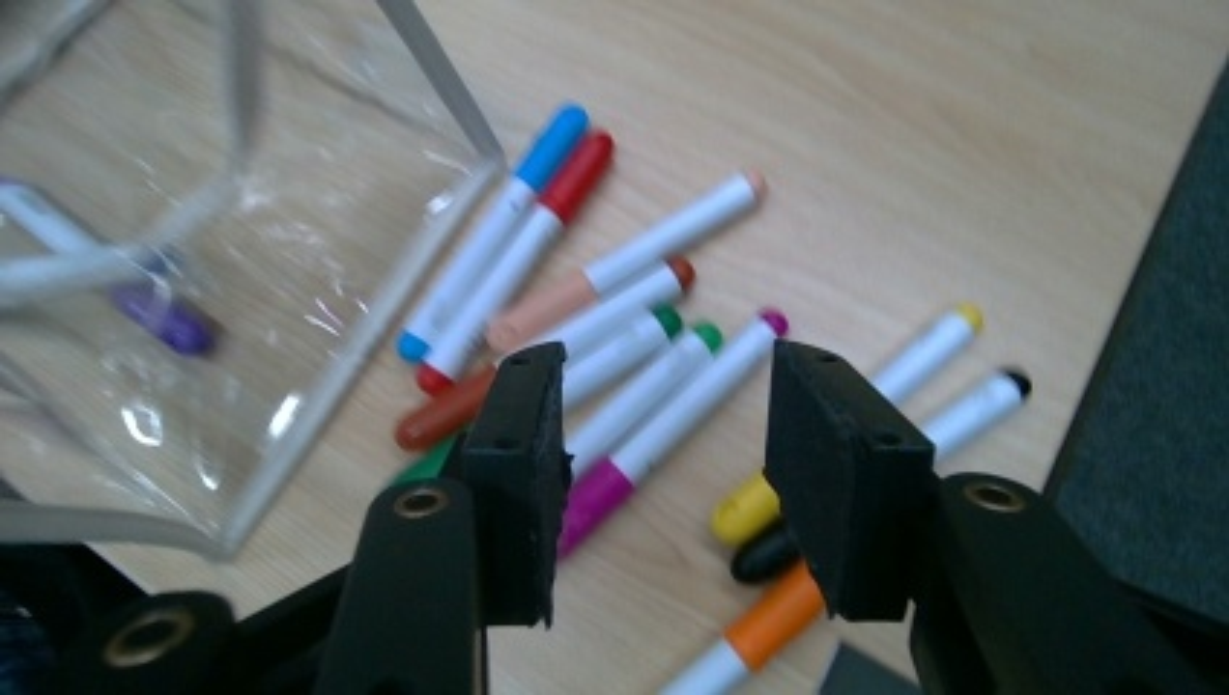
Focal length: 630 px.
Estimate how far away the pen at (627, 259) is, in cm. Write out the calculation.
True size ≈ 13.5 cm
Edges: (487, 342), (762, 181)
Size in pixels = √((762 − 487)² + (342 − 181)²) = 319 px
Depth = focal length × true size ÷ size in pixels = 630 × 13.5 ÷ 319 = 26.7 cm
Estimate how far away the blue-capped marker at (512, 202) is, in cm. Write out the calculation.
True size ≈ 13.4 cm
Edges: (403, 357), (581, 107)
Size in pixels = √((581 − 403)² + (357 − 107)²) = 307 px
Depth = focal length × true size ÷ size in pixels = 630 × 13.4 ÷ 307 = 27.5 cm
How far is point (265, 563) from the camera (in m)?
0.242
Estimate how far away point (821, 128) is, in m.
0.291
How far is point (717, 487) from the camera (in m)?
0.244
